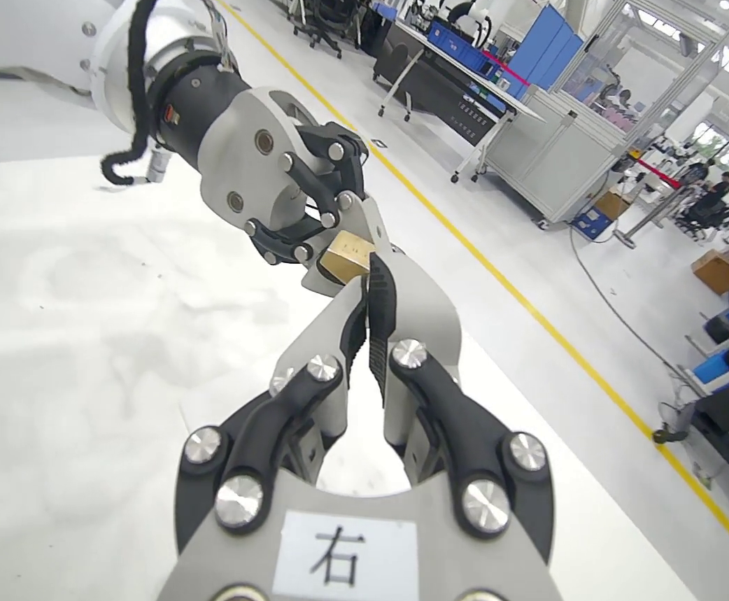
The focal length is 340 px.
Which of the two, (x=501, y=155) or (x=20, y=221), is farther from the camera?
(x=501, y=155)

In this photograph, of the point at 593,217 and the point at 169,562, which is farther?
the point at 593,217

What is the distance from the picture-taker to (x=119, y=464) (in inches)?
9.59

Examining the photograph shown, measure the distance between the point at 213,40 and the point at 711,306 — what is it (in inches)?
224.15

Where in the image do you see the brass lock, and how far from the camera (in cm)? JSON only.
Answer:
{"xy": [348, 256], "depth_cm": 16.4}

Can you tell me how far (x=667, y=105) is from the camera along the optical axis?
2320 millimetres

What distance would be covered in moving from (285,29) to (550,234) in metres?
4.041

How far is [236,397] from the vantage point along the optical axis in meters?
0.308

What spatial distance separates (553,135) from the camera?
2872mm

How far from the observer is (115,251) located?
342mm

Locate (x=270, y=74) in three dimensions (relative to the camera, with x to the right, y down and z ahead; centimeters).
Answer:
(-84.5, -206.2, 282.4)

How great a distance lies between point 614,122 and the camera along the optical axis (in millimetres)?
2688

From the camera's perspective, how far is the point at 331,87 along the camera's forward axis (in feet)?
10.528

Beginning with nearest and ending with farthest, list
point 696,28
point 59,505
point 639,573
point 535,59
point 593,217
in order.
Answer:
point 59,505
point 639,573
point 696,28
point 593,217
point 535,59

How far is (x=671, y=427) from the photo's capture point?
1.936 meters

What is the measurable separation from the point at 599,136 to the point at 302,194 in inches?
134.46

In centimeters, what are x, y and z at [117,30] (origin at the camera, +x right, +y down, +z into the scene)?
(-12.9, -14.1, 14.8)

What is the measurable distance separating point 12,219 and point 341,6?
508.2 centimetres
